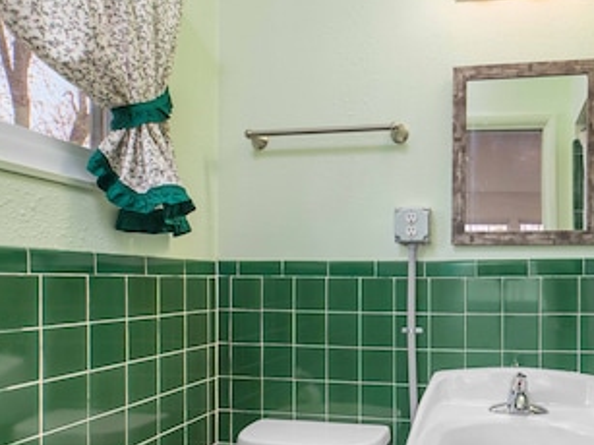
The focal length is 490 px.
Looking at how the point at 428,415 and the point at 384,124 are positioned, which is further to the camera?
the point at 384,124

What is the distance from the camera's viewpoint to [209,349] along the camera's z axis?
1685 millimetres

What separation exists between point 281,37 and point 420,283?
93 centimetres

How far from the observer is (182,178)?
165 cm

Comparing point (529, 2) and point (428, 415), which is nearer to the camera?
point (428, 415)

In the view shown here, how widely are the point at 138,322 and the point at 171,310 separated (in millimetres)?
130

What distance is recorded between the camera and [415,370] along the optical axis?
140cm

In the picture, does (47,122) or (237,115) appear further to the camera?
(237,115)

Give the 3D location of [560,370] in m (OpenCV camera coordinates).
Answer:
(0.76, 0.43, 1.25)

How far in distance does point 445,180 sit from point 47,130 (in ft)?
3.31

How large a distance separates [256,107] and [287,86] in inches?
4.9

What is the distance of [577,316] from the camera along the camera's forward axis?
1.25 meters

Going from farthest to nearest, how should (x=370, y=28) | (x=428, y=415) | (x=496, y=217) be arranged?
1. (x=370, y=28)
2. (x=496, y=217)
3. (x=428, y=415)

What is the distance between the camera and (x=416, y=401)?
1.39 metres

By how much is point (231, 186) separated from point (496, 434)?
1.15 metres

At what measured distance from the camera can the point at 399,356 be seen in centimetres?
145

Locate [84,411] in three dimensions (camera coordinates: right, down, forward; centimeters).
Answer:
(-46, 44, 125)

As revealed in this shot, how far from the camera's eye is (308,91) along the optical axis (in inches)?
66.5

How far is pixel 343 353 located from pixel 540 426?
644 mm

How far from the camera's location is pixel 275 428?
148 cm

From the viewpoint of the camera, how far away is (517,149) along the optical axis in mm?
1378

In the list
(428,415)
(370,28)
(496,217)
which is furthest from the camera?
(370,28)

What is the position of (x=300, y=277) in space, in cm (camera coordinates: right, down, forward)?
(3, 18, 163)
